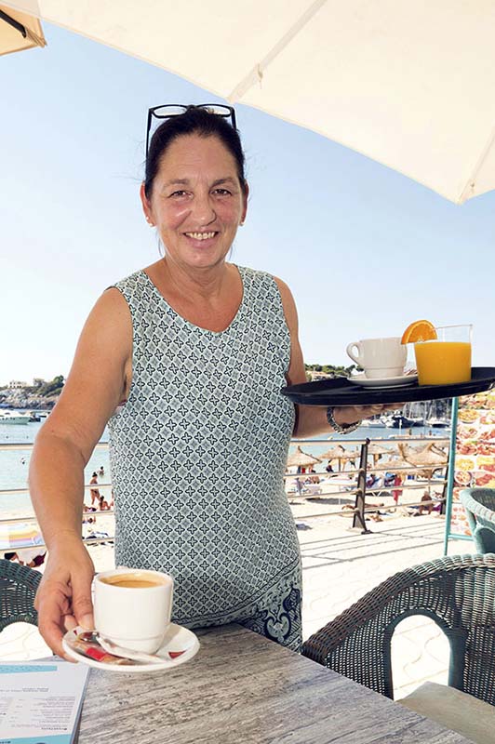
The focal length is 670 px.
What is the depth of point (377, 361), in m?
1.609
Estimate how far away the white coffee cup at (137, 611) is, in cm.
82.4
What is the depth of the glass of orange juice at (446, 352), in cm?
152.1
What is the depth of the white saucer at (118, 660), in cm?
83.3
